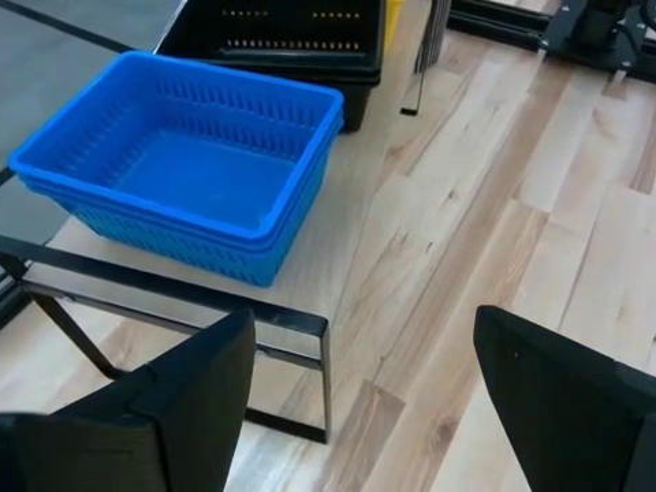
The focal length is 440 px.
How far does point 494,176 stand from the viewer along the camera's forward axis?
51.7 centimetres

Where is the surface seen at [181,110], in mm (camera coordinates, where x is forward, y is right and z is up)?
(311, -104, 96)

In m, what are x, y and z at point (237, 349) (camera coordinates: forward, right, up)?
(0.090, -0.019, -0.021)

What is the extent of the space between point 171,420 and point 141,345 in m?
0.378

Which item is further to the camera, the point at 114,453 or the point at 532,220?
the point at 532,220

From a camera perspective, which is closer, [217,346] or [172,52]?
[217,346]

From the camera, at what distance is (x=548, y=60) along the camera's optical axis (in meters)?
0.650

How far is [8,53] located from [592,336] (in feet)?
8.984

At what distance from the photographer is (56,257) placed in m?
0.243

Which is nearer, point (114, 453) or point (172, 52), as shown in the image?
point (114, 453)

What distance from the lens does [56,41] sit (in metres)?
2.217

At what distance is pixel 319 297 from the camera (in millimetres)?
261

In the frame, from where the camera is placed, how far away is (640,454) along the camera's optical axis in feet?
0.188

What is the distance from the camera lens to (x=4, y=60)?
6.961 ft

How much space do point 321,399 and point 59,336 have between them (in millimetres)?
254

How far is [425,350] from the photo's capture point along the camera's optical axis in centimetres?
39.5

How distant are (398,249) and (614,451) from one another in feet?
1.311
